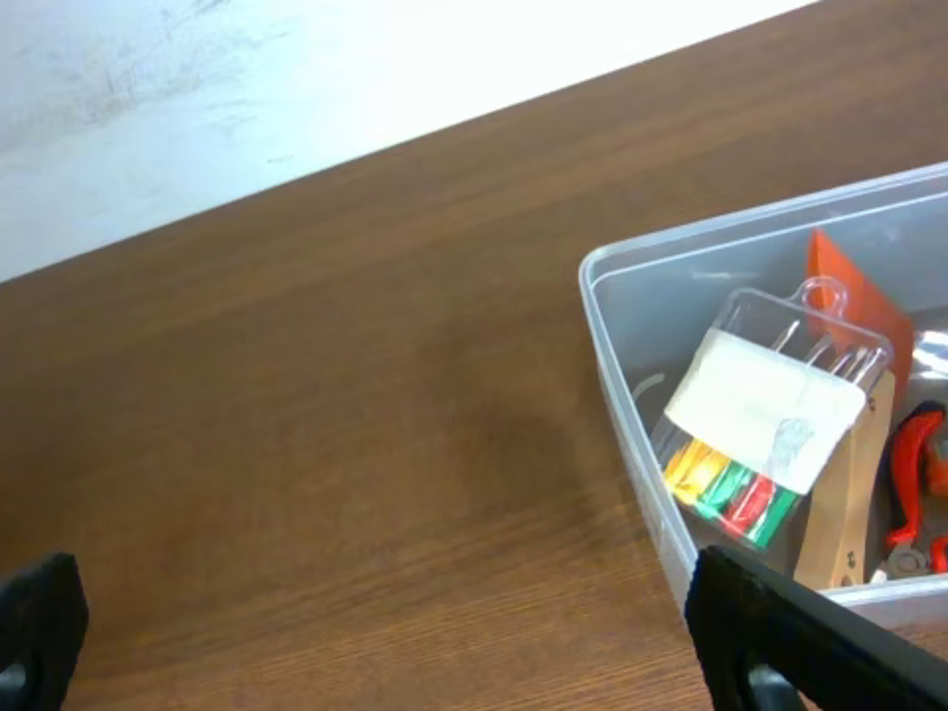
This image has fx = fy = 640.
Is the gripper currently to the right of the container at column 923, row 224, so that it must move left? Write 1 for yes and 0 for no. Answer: 0
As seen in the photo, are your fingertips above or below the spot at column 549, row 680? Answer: above
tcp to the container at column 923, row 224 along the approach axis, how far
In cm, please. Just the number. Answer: 24.8
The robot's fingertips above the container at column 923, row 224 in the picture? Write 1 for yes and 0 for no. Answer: 0
